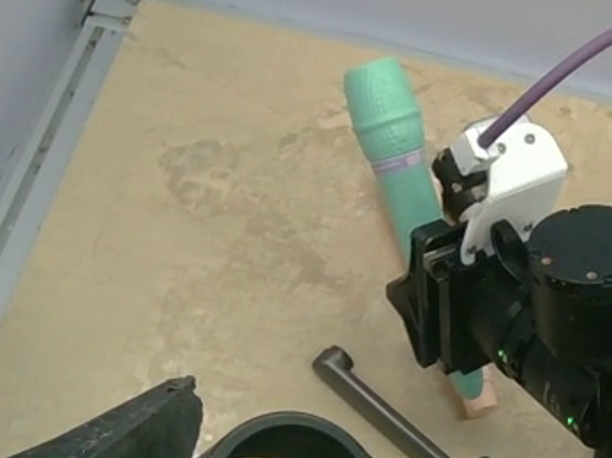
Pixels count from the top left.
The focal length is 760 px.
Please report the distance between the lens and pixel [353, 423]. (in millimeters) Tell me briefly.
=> The z-distance from the camera to pixel [353, 423] is 566 mm.
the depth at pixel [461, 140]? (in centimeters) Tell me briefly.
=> From where the picture was taken, pixel [461, 140] is about 36.5 cm away.
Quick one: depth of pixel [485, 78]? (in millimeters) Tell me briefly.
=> The range from the camera to pixel [485, 78] is 796 mm.
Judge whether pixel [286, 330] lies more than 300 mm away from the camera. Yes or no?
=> yes
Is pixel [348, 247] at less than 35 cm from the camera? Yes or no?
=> no
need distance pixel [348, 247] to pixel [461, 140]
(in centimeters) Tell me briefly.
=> The distance of pixel [348, 247] from pixel [461, 140] is about 30.0 cm.
